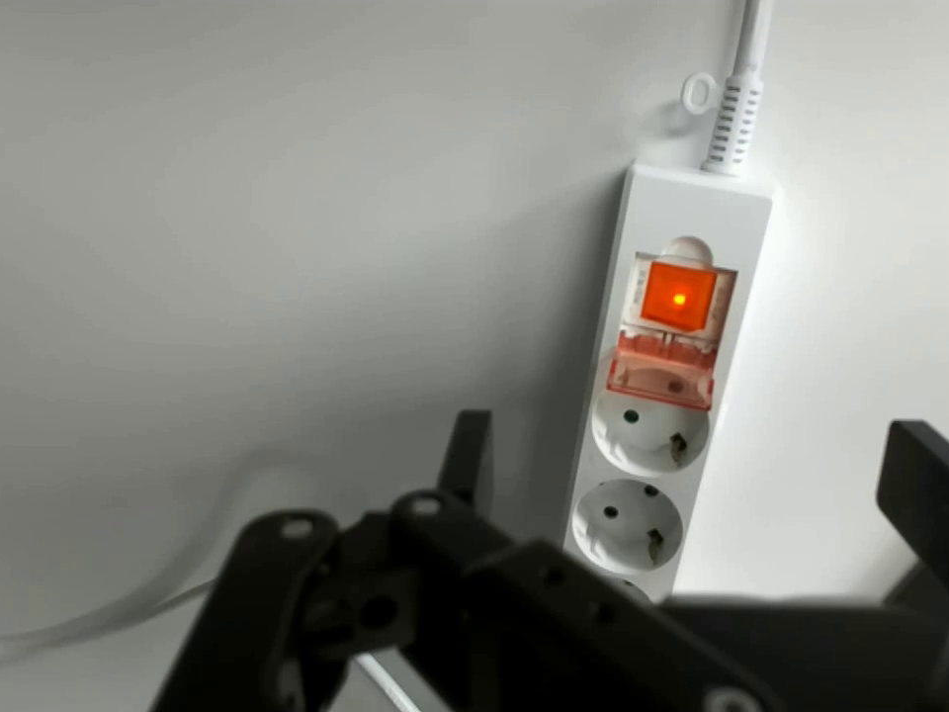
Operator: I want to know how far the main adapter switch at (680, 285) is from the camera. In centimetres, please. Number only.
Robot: 23.4
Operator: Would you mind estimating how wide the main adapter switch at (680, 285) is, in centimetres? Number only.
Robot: 2.2
